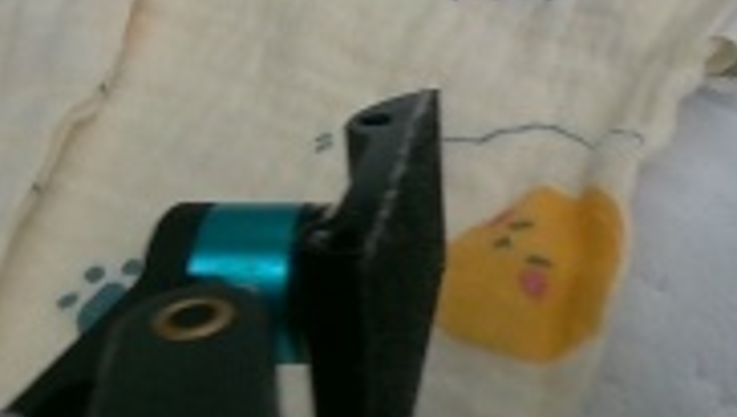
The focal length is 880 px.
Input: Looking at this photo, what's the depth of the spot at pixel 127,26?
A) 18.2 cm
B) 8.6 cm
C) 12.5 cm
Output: A
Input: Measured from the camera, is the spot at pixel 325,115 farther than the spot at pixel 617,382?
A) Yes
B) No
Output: A
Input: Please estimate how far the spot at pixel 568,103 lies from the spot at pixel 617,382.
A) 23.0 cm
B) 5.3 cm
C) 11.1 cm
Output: B
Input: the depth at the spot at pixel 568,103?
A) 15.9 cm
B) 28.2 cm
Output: A
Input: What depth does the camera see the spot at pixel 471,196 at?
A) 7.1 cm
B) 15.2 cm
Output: B
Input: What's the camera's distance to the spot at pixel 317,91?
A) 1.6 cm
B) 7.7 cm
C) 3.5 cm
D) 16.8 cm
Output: D
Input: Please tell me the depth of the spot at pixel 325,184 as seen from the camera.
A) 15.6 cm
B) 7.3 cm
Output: A
